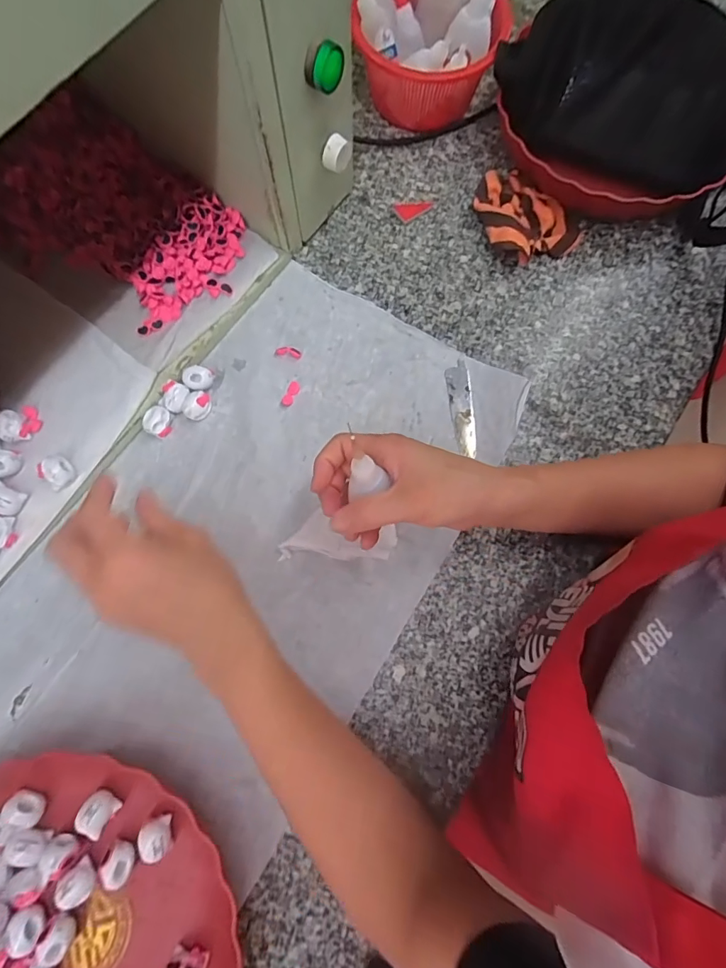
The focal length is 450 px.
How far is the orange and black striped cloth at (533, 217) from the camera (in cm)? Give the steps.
Endpoints: (480, 180), (572, 251)
Actual size ≈ 11.5 cm
Size in pixels = √((572 - 480)² + (251 - 180)²) = 116 px
Depth = focal length · actual size / size in pixels = 450 · 11.5 / 116 = 44.6 cm
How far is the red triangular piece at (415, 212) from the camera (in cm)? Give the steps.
Endpoints: (393, 210), (432, 206)
Actual size ≈ 3.9 cm
Size in pixels = √((432 - 393)² + (210 - 206)²) = 39 px
Depth = focal length · actual size / size in pixels = 450 · 3.9 / 39 = 45.0 cm
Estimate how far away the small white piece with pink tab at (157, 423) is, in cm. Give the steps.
Endpoints: (157, 404), (157, 437)
Actual size ≈ 2.9 cm
Size in pixels = 437 - 404 = 33 px
Depth = focal length · actual size / size in pixels = 450 · 2.9 / 33 = 39.5 cm
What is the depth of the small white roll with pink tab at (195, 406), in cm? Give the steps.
Endpoints: (197, 391), (197, 421)
Actual size ≈ 2.7 cm
Size in pixels = 421 - 391 = 30 px
Depth = focal length · actual size / size in pixels = 450 · 2.7 / 30 = 40.5 cm
